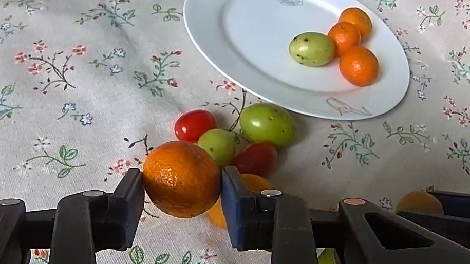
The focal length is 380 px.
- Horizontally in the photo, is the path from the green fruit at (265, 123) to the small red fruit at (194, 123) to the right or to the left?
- left
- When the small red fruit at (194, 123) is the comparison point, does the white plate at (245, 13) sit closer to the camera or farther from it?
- farther
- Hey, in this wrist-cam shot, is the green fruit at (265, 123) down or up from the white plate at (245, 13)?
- down
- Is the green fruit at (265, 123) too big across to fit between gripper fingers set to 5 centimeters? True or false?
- false
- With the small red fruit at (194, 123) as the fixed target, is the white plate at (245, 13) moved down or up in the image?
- down
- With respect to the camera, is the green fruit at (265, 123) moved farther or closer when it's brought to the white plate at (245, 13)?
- farther
